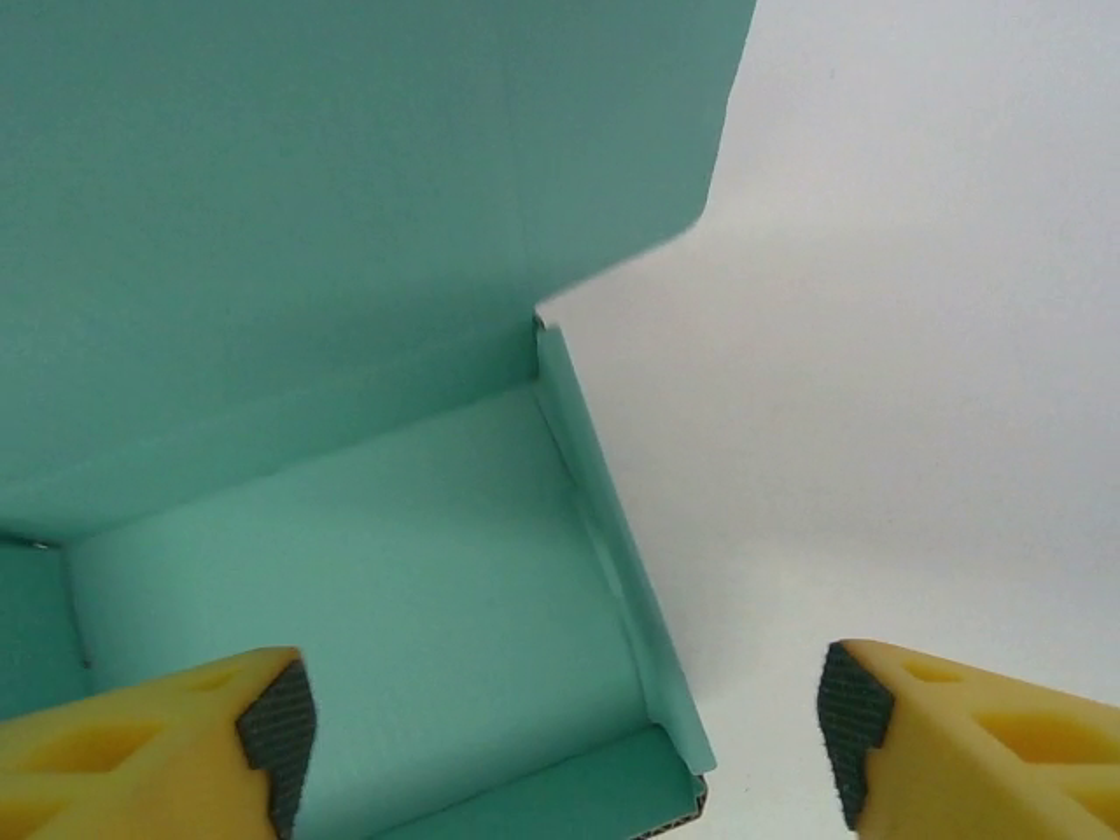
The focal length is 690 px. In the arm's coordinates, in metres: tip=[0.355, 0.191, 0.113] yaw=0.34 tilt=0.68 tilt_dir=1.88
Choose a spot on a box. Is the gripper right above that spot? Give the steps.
Box: pixel (492, 643)
Spot straight below the gripper: (562, 628)
Error right in the picture ≈ -0.018 m
Error up in the picture ≈ -0.003 m
Picture right, in the arm's axes = (cos(yaw), sin(yaw)) = (cos(0.34), sin(0.34)) = (0.943, 0.333)
Picture up, in the arm's axes = (-sin(yaw), cos(yaw)) = (-0.333, 0.943)
Move = error right × picture right + error up × picture up = -0.018 × (0.943, 0.333) + (-0.003) × (-0.333, 0.943) = (-0.016, -0.009) m
Goal = tip + move = (0.355, 0.191) + (-0.016, -0.009) = (0.339, 0.182) m
Distance to move = √((-0.016)² + (-0.009)²) = 0.018 m
Lined up (within 0.02 m)? 0.018 < 0.02, so yes
